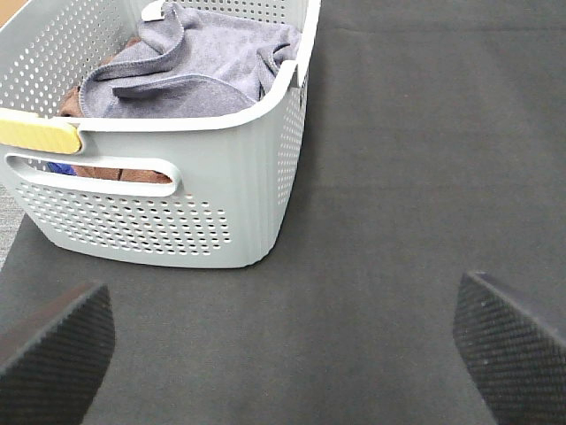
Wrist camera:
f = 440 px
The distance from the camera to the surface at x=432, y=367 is three hundred fifty-two millimetres.
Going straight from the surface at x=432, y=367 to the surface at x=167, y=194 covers two hundred forty-nine millimetres.
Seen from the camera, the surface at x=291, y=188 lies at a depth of four hundred sixty millimetres.
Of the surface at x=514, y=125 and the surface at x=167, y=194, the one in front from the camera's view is the surface at x=167, y=194.
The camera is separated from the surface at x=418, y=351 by three hundred sixty-one millimetres.
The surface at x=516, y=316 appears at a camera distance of ninety-four millimetres.
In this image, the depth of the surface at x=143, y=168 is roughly two hundred eighty-nine millimetres.
